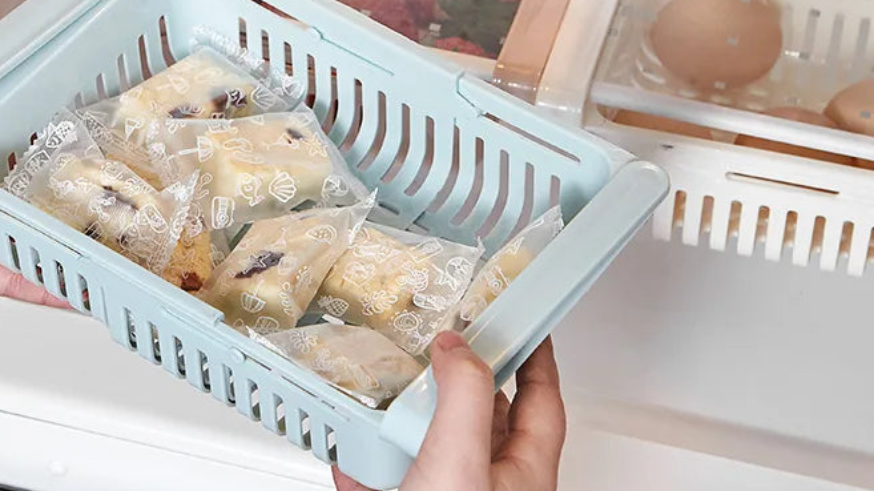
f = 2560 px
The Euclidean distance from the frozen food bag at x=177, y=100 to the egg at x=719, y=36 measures 24.5 centimetres.
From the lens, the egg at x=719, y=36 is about 107.0 centimetres away.
